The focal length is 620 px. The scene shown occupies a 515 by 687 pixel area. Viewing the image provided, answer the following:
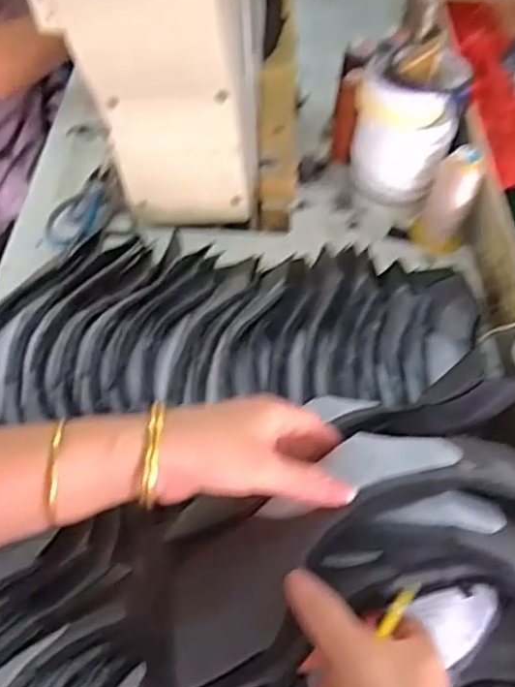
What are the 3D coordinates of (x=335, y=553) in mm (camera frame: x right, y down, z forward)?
(46, 124, 363)

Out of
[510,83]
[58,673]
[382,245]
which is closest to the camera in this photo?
[58,673]

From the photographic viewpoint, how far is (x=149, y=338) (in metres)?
0.577

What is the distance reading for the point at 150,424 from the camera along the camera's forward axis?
34.1 cm

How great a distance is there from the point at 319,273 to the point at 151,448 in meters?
0.338

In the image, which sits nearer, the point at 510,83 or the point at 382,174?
the point at 382,174

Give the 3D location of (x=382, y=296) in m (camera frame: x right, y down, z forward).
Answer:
(0.126, -0.047, 0.620)

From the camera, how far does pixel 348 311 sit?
0.598 m

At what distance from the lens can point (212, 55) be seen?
541mm

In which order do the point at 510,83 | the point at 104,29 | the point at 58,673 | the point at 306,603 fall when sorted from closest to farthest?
the point at 306,603 < the point at 58,673 < the point at 104,29 < the point at 510,83

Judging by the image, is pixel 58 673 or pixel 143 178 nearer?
pixel 58 673

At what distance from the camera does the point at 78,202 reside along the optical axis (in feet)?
2.414

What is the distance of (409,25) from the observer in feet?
2.961

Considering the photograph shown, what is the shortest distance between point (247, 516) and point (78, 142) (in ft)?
2.005

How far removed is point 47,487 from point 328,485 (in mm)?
153

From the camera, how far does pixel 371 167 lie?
72.0 centimetres

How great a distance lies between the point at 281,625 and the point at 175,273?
0.378 meters

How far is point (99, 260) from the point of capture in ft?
2.058

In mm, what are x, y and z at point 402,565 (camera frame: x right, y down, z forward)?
(84, 129, 357)

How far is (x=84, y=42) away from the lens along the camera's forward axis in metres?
0.515

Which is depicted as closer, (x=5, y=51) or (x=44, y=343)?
(x=44, y=343)

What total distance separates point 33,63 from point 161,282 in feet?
1.218

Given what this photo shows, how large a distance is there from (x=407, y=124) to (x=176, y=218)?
276mm
